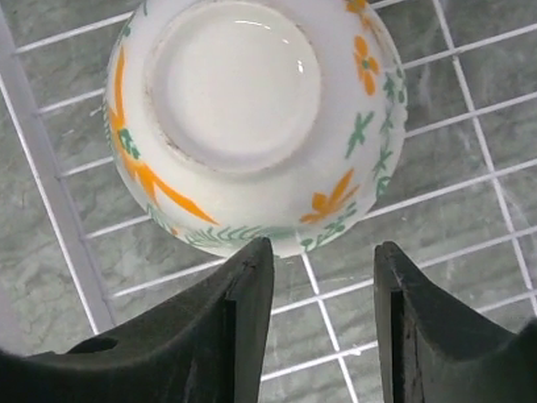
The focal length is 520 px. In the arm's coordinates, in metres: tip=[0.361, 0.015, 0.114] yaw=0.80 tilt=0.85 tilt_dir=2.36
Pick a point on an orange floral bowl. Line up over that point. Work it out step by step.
Orange floral bowl: pixel (255, 92)
Spot straight below the gripper: (333, 232)
Offset right in the image ≈ -0.023 m
Offset up in the image ≈ 0.045 m
Image right, in the arm's axes = (cos(yaw), sin(yaw)) = (cos(0.80), sin(0.80)) = (0.697, 0.717)
Image up, in the arm's axes = (-sin(yaw), cos(yaw)) = (-0.717, 0.697)
Move = offset right · image right + offset up · image up = -0.023 · (0.697, 0.717) + 0.045 · (-0.717, 0.697) = (-0.048, 0.015) m
New position = tip + move = (0.361, 0.015) + (-0.048, 0.015) = (0.313, 0.030) m
Length of the move = √((-0.048)² + 0.015²) = 0.050 m
Lined up before the move (within 0.02 m)? 0.050 ≥ 0.02, so no
